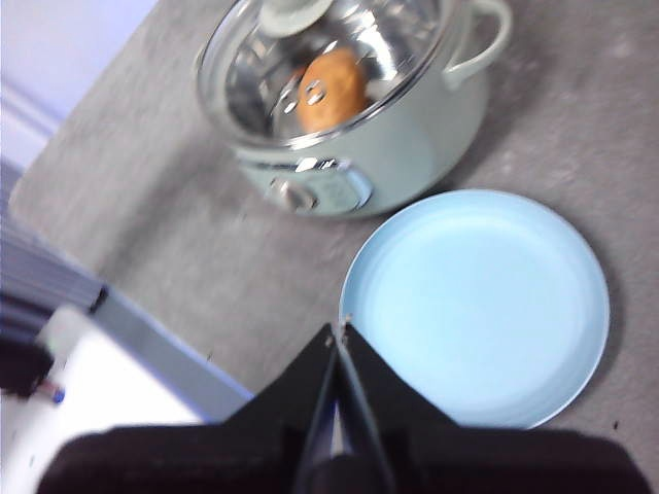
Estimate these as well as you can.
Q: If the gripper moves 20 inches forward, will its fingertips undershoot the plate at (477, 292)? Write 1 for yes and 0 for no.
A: 0
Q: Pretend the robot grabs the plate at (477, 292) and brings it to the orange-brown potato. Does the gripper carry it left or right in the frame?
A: Left.
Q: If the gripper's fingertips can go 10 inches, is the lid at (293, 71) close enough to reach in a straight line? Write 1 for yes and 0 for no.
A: 0
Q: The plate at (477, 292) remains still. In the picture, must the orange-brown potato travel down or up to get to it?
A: Down.
